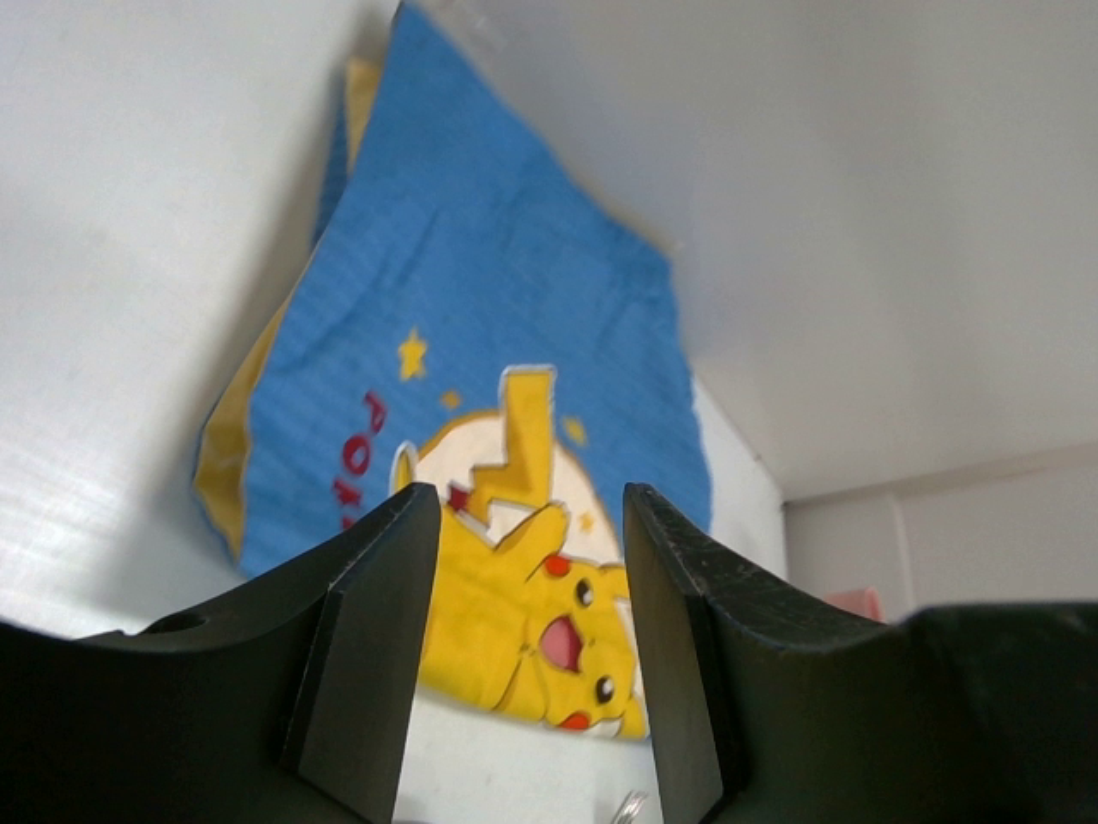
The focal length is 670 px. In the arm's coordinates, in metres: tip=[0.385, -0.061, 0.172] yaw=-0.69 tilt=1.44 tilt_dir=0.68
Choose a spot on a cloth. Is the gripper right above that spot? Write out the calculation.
Cloth: pixel (470, 342)
Spot straight below the gripper: (155, 583)
Error right in the picture ≈ 0.141 m
Error up in the picture ≈ 0.166 m
Picture right, in the arm's axes = (cos(yaw), sin(yaw)) = (cos(-0.69), sin(-0.69)) = (0.771, -0.637)
Picture up, in the arm's axes = (-sin(yaw), cos(yaw)) = (0.637, 0.771)
Move = error right × picture right + error up × picture up = 0.141 × (0.771, -0.637) + 0.166 × (0.637, 0.771) = (0.214, 0.038) m
New position = tip + move = (0.385, -0.061) + (0.214, 0.038) = (0.599, -0.023) m
Length of the move = √(0.214² + 0.038²) = 0.217 m
Lined up (within 0.02 m)? 0.217 ≥ 0.02, so no
